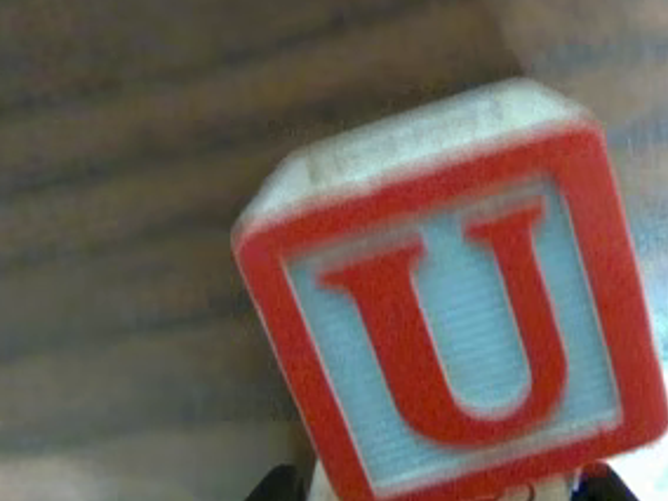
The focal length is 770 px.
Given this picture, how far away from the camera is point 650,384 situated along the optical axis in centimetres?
6.1

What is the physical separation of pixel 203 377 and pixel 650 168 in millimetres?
60

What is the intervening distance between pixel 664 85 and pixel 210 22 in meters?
0.052

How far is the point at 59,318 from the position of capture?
0.098 metres

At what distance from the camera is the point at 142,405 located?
100 mm

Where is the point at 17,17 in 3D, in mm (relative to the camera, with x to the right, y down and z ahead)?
(-34, -26, 88)

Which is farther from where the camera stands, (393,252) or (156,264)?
(156,264)

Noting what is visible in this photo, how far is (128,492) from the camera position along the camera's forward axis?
0.104 meters

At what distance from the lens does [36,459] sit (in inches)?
4.08

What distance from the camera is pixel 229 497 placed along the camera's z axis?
103 millimetres

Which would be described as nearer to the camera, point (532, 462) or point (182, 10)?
point (532, 462)

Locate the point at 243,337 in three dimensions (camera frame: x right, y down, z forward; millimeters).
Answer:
(-11, 11, 97)

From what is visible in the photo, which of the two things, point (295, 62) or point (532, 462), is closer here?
point (532, 462)

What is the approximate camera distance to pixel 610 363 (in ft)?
0.200

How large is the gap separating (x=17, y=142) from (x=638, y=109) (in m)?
0.071

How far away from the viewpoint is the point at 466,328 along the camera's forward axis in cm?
6.1

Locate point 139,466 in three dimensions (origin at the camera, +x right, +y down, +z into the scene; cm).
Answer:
(-2.5, 2.8, 10.3)

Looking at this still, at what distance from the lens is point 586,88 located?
84 mm

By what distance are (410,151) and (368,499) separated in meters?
0.030

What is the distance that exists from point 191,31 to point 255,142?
0.045 ft
